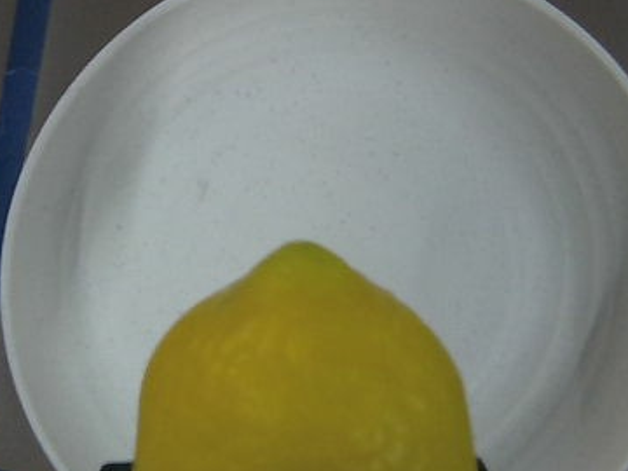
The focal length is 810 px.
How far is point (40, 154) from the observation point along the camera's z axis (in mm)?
215

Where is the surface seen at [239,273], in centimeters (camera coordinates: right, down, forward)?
(-2.3, 1.2, 25.4)

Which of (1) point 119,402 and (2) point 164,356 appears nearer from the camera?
(2) point 164,356

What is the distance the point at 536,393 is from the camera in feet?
0.887

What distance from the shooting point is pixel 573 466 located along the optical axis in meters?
0.261

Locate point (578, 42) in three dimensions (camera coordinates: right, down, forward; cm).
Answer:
(7.1, -5.3, 22.8)

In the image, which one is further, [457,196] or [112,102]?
[457,196]

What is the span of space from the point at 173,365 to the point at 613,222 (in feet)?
0.541

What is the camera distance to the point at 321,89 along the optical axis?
24.3 centimetres

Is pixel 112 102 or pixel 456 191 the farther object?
pixel 456 191

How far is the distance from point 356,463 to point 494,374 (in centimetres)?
15.2

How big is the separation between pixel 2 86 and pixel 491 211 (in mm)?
155

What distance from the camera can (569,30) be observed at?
226 millimetres

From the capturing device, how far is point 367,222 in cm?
25.5

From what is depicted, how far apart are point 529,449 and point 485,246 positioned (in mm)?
67

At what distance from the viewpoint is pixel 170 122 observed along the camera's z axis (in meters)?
0.239

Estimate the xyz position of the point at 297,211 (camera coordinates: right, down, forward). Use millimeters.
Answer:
(-5, -7, 252)

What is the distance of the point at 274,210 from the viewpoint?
25.1 cm

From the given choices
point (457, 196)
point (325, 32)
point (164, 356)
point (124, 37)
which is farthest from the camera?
point (457, 196)

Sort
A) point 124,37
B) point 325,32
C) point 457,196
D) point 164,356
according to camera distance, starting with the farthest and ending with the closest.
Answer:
1. point 457,196
2. point 325,32
3. point 124,37
4. point 164,356

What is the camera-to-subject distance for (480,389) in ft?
0.887

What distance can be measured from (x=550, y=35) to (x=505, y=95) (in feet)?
0.074

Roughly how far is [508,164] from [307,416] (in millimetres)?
147
